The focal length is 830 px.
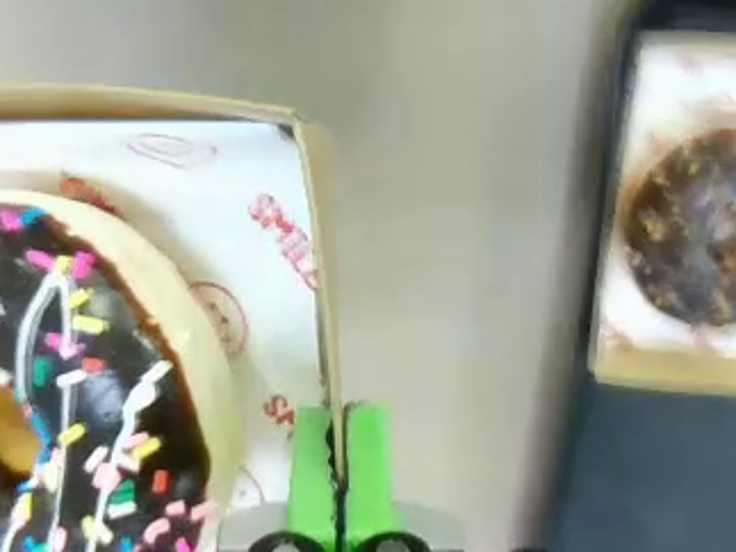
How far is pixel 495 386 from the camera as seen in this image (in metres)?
0.371

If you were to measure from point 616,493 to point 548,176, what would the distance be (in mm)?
169

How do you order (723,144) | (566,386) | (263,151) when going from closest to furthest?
(263,151)
(723,144)
(566,386)

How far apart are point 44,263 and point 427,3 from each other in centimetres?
21.5

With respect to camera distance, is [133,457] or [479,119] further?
[479,119]

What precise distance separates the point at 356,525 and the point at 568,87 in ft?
0.815

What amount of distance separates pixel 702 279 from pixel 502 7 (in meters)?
0.136

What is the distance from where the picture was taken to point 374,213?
1.137 ft

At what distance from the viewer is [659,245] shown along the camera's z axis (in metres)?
0.314

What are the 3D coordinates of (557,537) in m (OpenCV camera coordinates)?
(0.096, 0.132, 0.398)

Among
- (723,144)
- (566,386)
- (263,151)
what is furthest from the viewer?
(566,386)

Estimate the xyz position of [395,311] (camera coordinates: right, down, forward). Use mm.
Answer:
(12, 16, 362)

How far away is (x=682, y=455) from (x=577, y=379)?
80 millimetres

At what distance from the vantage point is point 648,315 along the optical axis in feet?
1.093

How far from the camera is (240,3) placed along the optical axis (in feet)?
1.051

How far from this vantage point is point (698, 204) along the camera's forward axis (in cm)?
30.6

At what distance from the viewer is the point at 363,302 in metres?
0.361

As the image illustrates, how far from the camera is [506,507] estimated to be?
39.4cm

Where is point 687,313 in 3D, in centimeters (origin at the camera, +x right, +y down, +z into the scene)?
(13.2, 1.6, 32.5)

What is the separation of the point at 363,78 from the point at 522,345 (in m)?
0.135

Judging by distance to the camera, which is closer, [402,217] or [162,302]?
[162,302]

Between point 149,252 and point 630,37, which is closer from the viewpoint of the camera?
point 149,252

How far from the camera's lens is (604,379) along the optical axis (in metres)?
0.340
